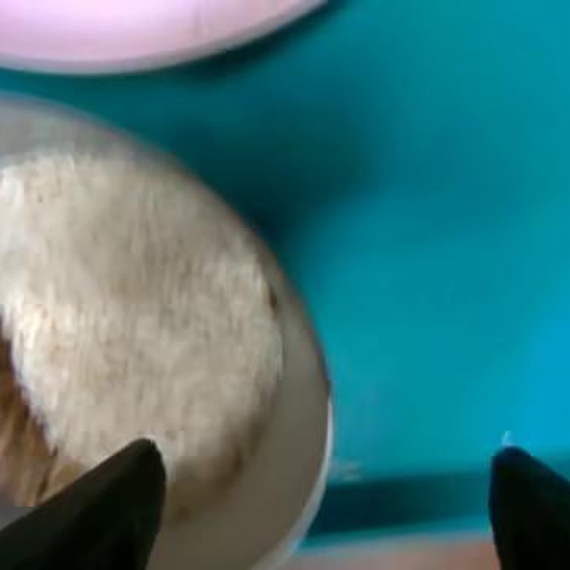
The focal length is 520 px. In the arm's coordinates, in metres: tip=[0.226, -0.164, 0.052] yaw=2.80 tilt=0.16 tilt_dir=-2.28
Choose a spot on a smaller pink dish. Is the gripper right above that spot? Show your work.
Smaller pink dish: at (54, 37)
Where the gripper would land: (316, 357)
Gap right in the picture ≈ -0.055 m
Gap up in the picture ≈ 0.077 m
Picture right, in the arm's axes = (cos(yaw), sin(yaw)) = (cos(2.80), sin(2.80)) = (-0.942, 0.335)
Picture up, in the arm's axes = (-sin(yaw), cos(yaw)) = (-0.335, -0.942)
Move = gap right · picture right + gap up · picture up = -0.055 · (-0.942, 0.335) + 0.077 · (-0.335, -0.942) = (0.026, -0.091) m
New position = tip + move = (0.226, -0.164) + (0.026, -0.091) = (0.252, -0.255) m
Distance to move = √(0.026² + (-0.091)²) = 0.095 m
Lined up (within 0.02 m)? 0.095 ≥ 0.02, so no
